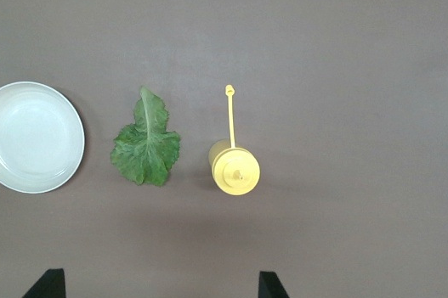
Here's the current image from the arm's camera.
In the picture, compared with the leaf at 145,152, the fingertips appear lower.
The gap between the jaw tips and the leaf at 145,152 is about 43.9 cm.
